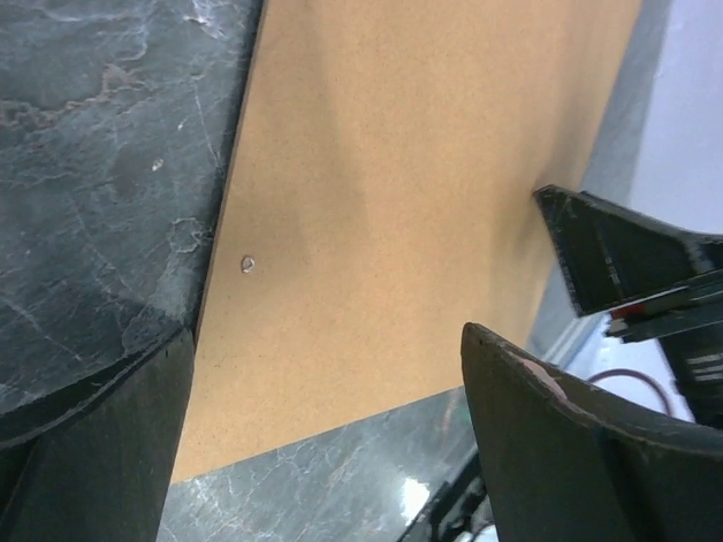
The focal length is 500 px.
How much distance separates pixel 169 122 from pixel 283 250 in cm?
5.6

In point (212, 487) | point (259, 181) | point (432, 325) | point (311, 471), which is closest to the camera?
point (259, 181)

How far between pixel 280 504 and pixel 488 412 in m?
0.135

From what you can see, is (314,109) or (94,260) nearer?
(94,260)

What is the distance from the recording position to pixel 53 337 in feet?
0.388

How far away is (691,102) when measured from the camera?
0.468 metres

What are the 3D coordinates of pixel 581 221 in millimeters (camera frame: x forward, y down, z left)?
(286, -28, -123)

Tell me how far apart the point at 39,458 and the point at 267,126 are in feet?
0.349

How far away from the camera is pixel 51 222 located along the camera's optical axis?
0.110 m

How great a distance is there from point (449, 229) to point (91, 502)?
19.8 cm

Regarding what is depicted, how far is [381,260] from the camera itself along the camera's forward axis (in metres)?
0.209

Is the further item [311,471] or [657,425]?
[311,471]

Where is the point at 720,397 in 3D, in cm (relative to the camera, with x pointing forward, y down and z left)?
(27.3, 6.7, -19.0)

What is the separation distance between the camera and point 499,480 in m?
0.114

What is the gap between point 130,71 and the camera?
113mm

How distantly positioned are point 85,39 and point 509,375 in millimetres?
116

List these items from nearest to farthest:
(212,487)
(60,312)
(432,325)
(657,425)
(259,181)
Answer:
1. (657,425)
2. (60,312)
3. (259,181)
4. (212,487)
5. (432,325)

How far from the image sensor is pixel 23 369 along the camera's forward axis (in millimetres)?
115

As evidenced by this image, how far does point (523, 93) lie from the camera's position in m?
0.261

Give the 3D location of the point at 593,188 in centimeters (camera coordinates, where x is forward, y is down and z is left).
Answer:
(41.4, -6.7, -18.8)

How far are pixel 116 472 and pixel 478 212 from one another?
21.6 centimetres

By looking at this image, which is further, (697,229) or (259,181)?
(697,229)

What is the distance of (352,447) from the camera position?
9.77 inches
